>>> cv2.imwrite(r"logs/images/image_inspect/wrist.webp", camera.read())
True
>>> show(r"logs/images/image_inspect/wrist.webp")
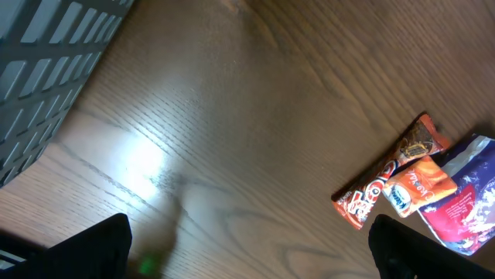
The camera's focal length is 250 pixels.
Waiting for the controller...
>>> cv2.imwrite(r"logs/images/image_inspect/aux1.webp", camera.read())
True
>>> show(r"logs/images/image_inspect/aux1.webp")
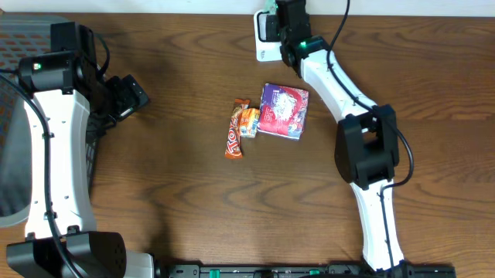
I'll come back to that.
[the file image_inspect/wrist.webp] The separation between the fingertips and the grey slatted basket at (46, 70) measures 0.154 m.
